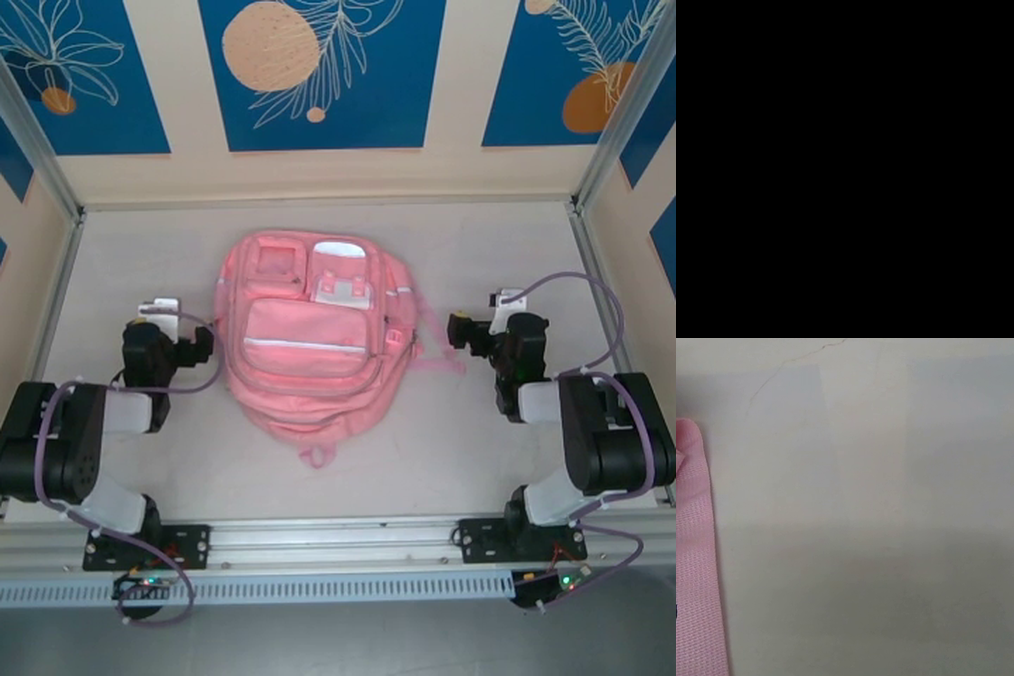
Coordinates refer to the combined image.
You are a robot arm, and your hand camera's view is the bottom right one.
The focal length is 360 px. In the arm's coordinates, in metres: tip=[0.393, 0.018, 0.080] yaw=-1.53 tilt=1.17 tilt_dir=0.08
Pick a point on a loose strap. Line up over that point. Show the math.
Loose strap: at (693, 564)
Going straight down, the gripper lands at: (862, 659)
Offset right in the image ≈ -0.085 m
Offset up in the image ≈ 0.046 m
Image right, in the arm's axes = (cos(yaw), sin(yaw)) = (cos(-1.53), sin(-1.53)) = (0.041, -0.999)
Image up, in the arm's axes = (-sin(yaw), cos(yaw)) = (0.999, 0.041)
Move = offset right × image right + offset up × image up = -0.085 × (0.041, -0.999) + 0.046 × (0.999, 0.041) = (0.042, 0.087) m
Target = tip + move = (0.393, 0.018) + (0.042, 0.087) = (0.435, 0.105) m
Distance to move = √(0.042² + 0.087²) = 0.097 m
Lined up to begin with (within 0.02 m)? 0.097 ≥ 0.02, so no
